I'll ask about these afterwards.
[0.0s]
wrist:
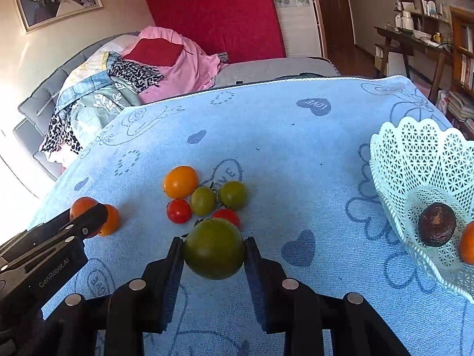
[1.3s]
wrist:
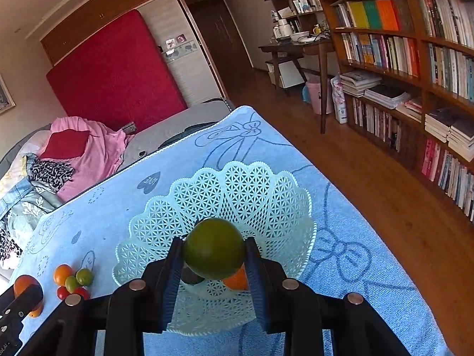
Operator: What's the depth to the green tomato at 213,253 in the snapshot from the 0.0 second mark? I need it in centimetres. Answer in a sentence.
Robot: The range from the camera to the green tomato at 213,253 in the snapshot from the 0.0 second mark is 10.8 centimetres.
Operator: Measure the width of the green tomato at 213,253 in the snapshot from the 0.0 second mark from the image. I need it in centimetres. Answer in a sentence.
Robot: The true width of the green tomato at 213,253 in the snapshot from the 0.0 second mark is 3.2 centimetres.
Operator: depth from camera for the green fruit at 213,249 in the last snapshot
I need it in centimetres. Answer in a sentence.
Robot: The green fruit at 213,249 in the last snapshot appears at a camera distance of 10.8 centimetres.
